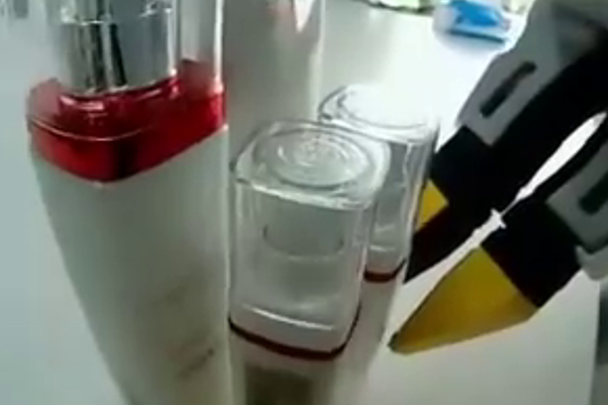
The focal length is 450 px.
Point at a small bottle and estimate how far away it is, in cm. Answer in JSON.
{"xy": [305, 177], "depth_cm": 7.9}
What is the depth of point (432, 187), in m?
0.148
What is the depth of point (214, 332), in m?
0.122
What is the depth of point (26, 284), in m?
0.197
